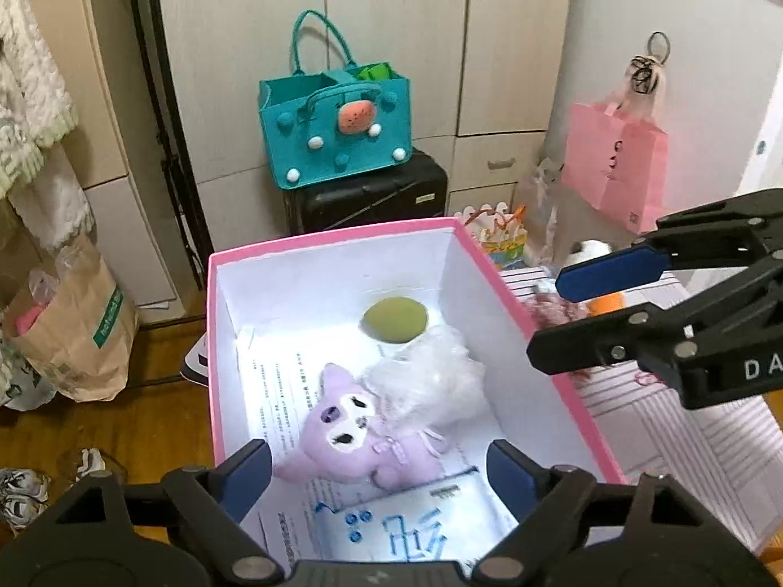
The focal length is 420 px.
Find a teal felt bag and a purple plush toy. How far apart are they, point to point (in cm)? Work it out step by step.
Teal felt bag: at (337, 123), depth ≈ 72.6 cm
Purple plush toy: at (340, 449), depth ≈ 28.2 cm
Gap in the image plane ≈ 50.2 cm
Depth gap = 72.6 - 28.2 = 44.4 cm
Straight-line distance = sqrt(gap in the image plane^2 + depth gap^2) = sqrt(50.2^2 + 44.4^2) = 67.0 cm
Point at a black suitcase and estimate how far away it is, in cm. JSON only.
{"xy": [412, 189], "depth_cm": 87.6}
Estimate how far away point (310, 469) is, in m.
0.28
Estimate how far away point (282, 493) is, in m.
0.29
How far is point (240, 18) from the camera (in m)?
0.63
